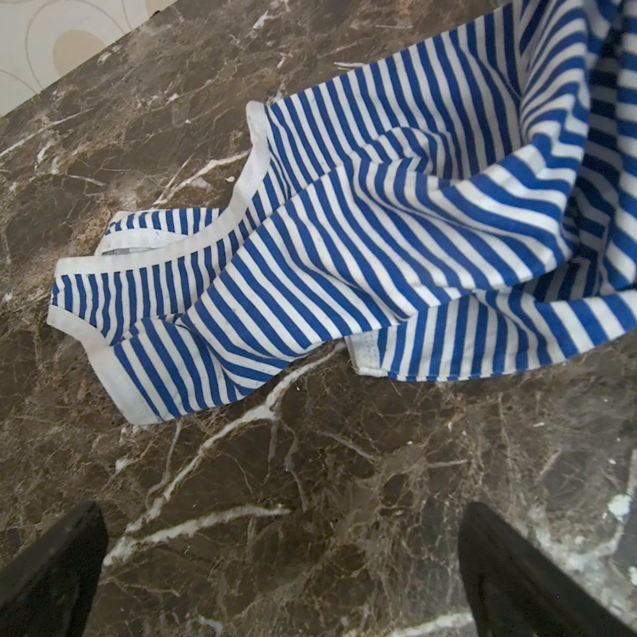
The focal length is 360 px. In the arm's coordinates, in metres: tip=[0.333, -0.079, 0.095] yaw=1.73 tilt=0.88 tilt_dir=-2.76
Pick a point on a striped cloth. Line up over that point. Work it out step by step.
Striped cloth: at (468, 195)
Going straight down, the gripper lands at: (327, 497)
Gap right in the image ≈ 0.069 m
Gap up in the image ≈ 0.103 m
Image right, in the arm's axes = (cos(yaw), sin(yaw)) = (cos(1.73), sin(1.73)) = (-0.159, 0.987)
Image up, in the arm's axes = (-sin(yaw), cos(yaw)) = (-0.987, -0.159)
Move = gap right × image right + gap up × image up = 0.069 × (-0.159, 0.987) + 0.103 × (-0.987, -0.159) = (-0.113, 0.052) m
New position = tip + move = (0.333, -0.079) + (-0.113, 0.052) = (0.220, -0.027) m
Length of the move = √((-0.113)² + 0.052²) = 0.124 m
Lined up before moving (within 0.02 m)? 0.124 ≥ 0.02, so no
